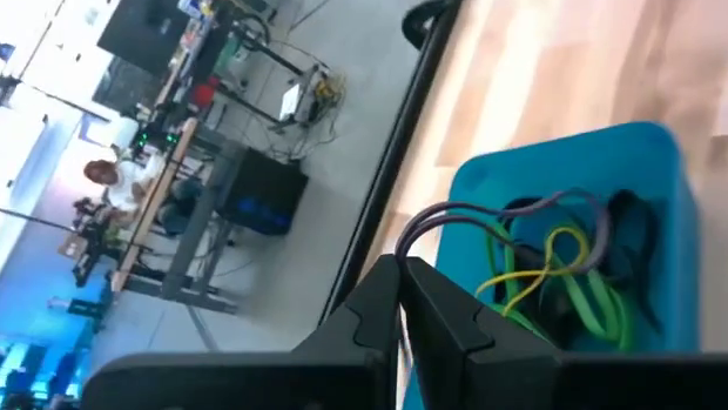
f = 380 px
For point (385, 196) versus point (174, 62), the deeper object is point (174, 62).
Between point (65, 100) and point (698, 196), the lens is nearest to point (698, 196).
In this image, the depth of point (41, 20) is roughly 3.46m.
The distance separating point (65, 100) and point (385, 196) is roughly 4.24m.
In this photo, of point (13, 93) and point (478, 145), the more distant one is point (13, 93).
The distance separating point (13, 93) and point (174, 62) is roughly 1.68m.
